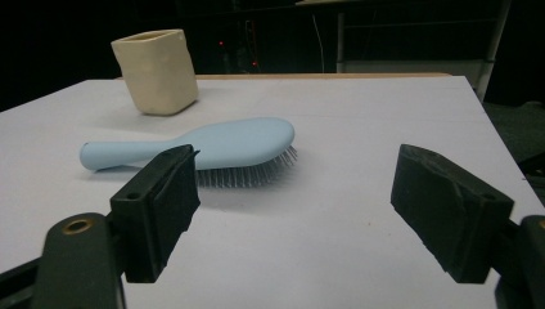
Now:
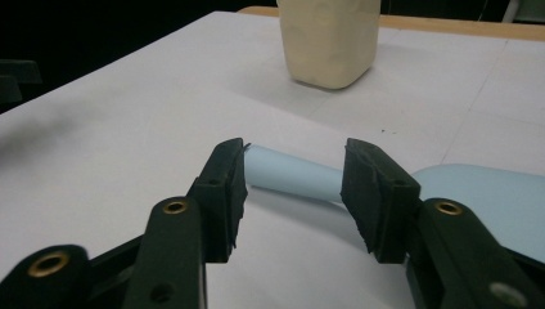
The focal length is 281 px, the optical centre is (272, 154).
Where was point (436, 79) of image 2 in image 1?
[236, 101]
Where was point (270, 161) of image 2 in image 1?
[101, 147]
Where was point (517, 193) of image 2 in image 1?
[223, 127]
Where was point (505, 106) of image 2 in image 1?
[268, 108]
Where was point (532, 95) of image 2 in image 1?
[283, 102]
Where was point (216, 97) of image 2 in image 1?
[77, 132]
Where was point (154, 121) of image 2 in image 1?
[14, 155]
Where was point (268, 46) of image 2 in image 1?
[128, 98]
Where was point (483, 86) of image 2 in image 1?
[261, 101]
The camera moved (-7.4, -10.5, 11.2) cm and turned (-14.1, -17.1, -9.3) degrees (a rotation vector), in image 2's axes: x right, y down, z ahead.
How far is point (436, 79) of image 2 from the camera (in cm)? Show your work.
Match in image 1: (236, 101)
Lens distortion: small
Without the rotation = (236, 101) rotated by (14.1, 17.1, 9.3) degrees = (337, 24)
Disparity in x = 337 - 436 = -99 px
Pixels from centre = 337 - 272 = 65 px
Depth = (focal length * move right - pixels from centre * move ahead) / disparity = (281 * (-7.4) - 65 * 11.2) / (-99) = (-2079.4 - 728) / (-99) = -2807.4 / (-99) = 28.4 cm
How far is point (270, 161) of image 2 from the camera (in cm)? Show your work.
Match in image 1: (101, 147)
Lens distortion: small
Without the rotation = (101, 147) rotated by (14.1, 17.1, 9.3) degrees = (204, 62)
Disparity in y = 62 - 161 = -99 px
Pixels from centre = 62 - 154 = -92 px
Depth = (focal length * move down - pixels from centre * move ahead) / disparity = (281 * (-10.5) - (-92) * 11.2) / (-99) = (-2950.5 - (-1030.4)) / (-99) = -1920.1 / (-99) = 19.4 cm
